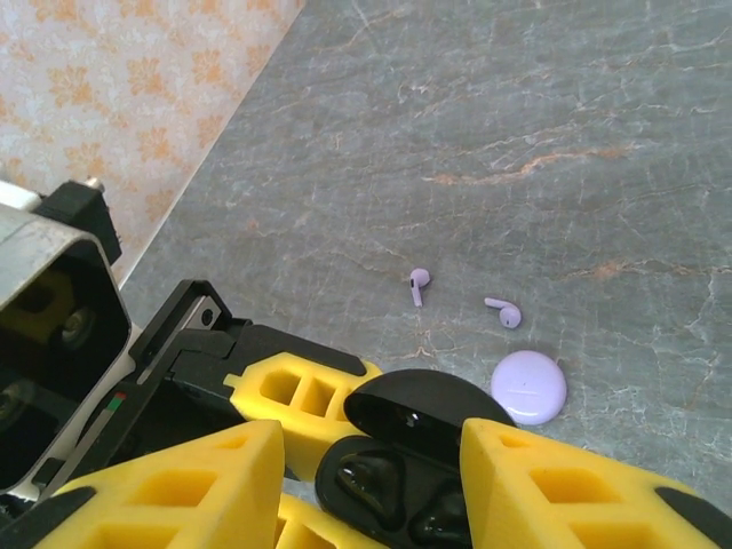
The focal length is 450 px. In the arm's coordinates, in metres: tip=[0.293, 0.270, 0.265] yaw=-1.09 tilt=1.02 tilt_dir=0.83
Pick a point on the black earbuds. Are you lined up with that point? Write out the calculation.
Black earbuds: pixel (364, 484)
Spot straight below the gripper: (415, 447)
Error right in the picture ≈ -0.010 m
Error up in the picture ≈ -0.008 m
Picture right, in the arm's axes = (cos(yaw), sin(yaw)) = (cos(-1.09), sin(-1.09)) = (0.462, -0.887)
Picture up, in the arm's axes = (-sin(yaw), cos(yaw)) = (0.887, 0.462)
Move = error right * picture right + error up * picture up = -0.010 * (0.462, -0.887) + (-0.008) * (0.887, 0.462) = (-0.012, 0.005) m
Target = tip + move = (0.293, 0.270) + (-0.012, 0.005) = (0.281, 0.275) m
Length of the move = sqrt((-0.012)^2 + 0.005^2) = 0.013 m
Lined up (within 0.02 m)? 0.013 < 0.02, so yes
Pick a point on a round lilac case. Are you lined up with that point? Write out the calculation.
Round lilac case: pixel (527, 386)
Spot straight below the gripper: (415, 447)
Error right in the picture ≈ -0.006 m, ignoring height (the point only appears right of the landing spot because of the viewpoint)
Error up in the picture ≈ 0.055 m
Picture right, in the arm's axes = (cos(yaw), sin(yaw)) = (cos(-1.09), sin(-1.09)) = (0.462, -0.887)
Picture up, in the arm's axes = (-sin(yaw), cos(yaw)) = (0.887, 0.462)
Move = error right * picture right + error up * picture up = -0.006 * (0.462, -0.887) + 0.055 * (0.887, 0.462) = (0.046, 0.031) m
Target = tip + move = (0.293, 0.270) + (0.046, 0.031) = (0.339, 0.301) m
Length of the move = sqrt(0.046^2 + 0.031^2) = 0.055 m
Lined up (within 0.02 m)? 0.055 >= 0.02, so no
